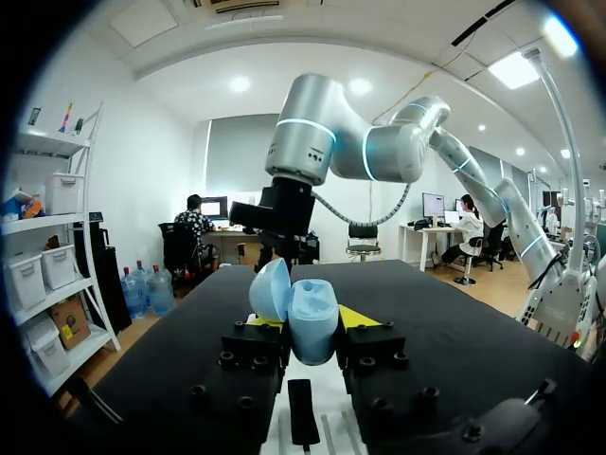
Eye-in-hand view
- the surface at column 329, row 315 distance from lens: 9 cm
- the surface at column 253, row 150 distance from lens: 275 cm
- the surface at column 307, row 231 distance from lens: 30 cm
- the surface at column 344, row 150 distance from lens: 29 cm
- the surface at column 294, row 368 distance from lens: 20 cm
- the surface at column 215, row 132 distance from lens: 266 cm
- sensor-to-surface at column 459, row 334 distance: 23 cm
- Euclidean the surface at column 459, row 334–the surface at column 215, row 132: 350 cm
